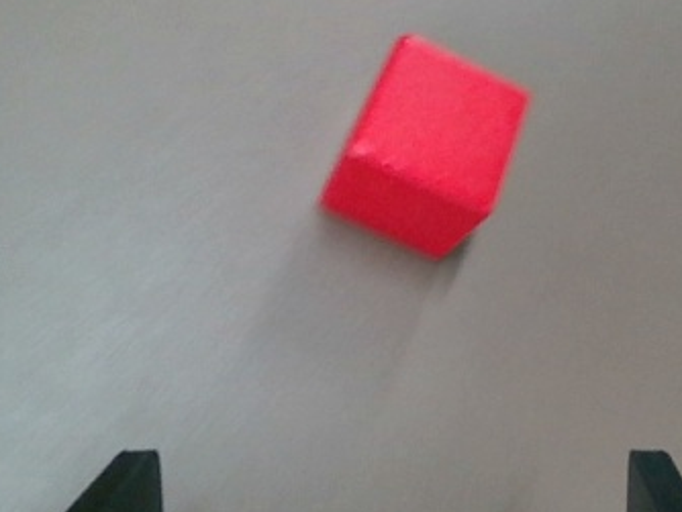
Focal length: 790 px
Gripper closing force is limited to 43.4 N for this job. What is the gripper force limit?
The gripper closing force is limited to 43.4 N.
How far from the camera would you say the red block seen at (x=425, y=147) is? (Unit: centimeters)
From the lens, the red block seen at (x=425, y=147) is about 24.1 centimetres away.
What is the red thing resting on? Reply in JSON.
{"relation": "on", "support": "plain grey surface"}
distance camera the point at (x=531, y=327)
(Unit: centimeters)
The photo places the point at (x=531, y=327) at a depth of 28.2 centimetres.
Tell me the distance between the point at (x=311, y=92) and the red block seen at (x=425, y=147). (Unit: centimeters)
The point at (x=311, y=92) and the red block seen at (x=425, y=147) sit about 6.8 centimetres from each other.
i need the depth for the point at (x=311, y=92)
(Unit: centimeters)
In camera coordinates, the point at (x=311, y=92) has a depth of 29.2 centimetres.
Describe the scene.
A single red block sits on a plain grey surface and casts a soft shadow. Two dark gripper fingertips show at the bottom edge, one on the left and one on the right. The image is slightly blurry and nothing else is on the surface.
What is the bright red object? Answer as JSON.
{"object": "cube-shaped block"}
